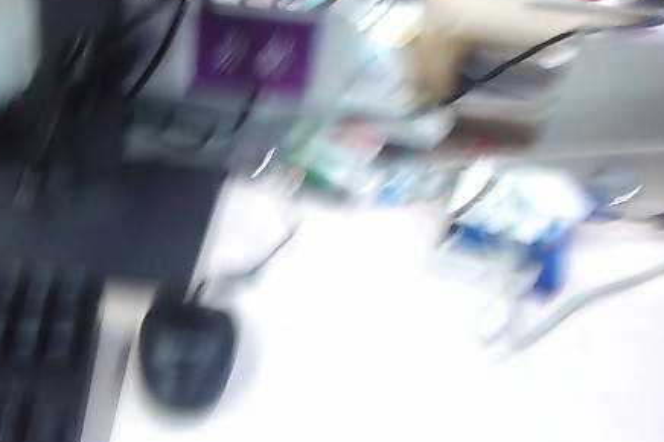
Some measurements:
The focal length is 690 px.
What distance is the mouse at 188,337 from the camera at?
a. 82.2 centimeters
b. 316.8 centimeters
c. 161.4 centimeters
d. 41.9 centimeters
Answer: d. 41.9 centimeters
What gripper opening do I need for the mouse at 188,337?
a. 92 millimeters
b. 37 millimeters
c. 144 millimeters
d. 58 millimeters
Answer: d. 58 millimeters
